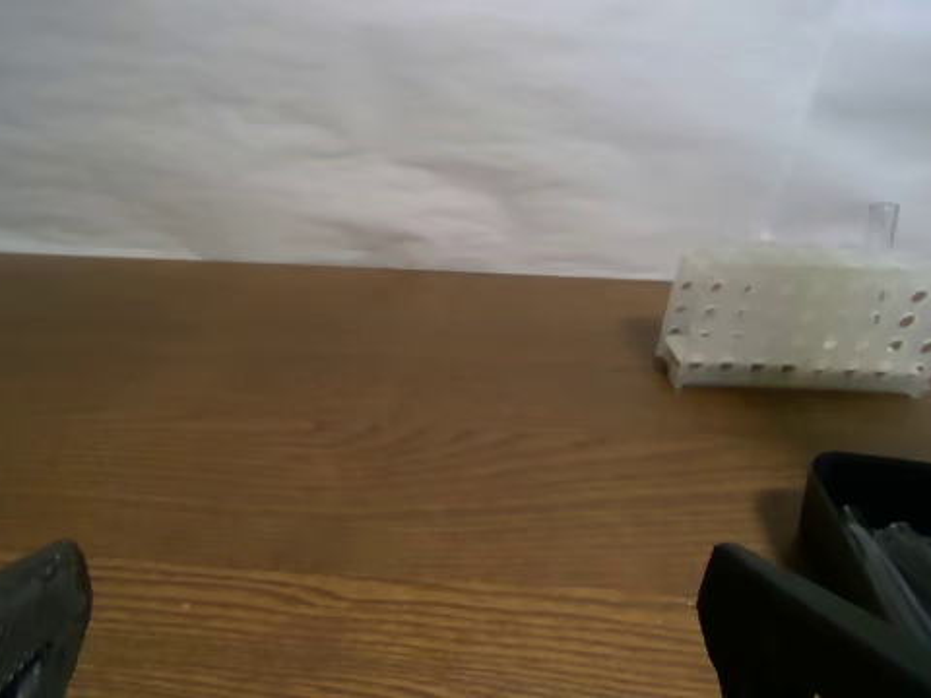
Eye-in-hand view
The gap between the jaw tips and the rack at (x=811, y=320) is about 44.6 cm.
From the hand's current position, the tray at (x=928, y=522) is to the right.
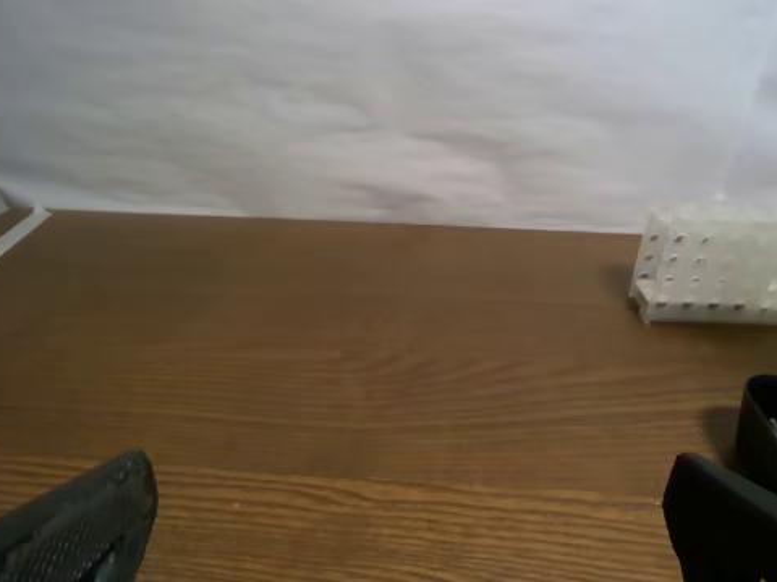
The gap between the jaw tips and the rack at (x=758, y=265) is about 44.5 cm.
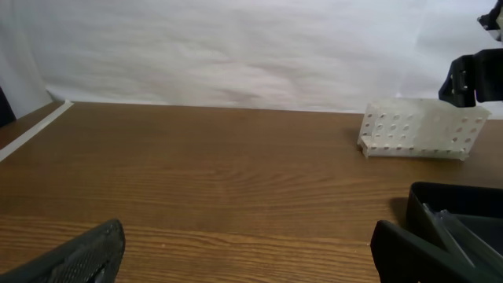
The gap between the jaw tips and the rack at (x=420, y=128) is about 44.9 cm.
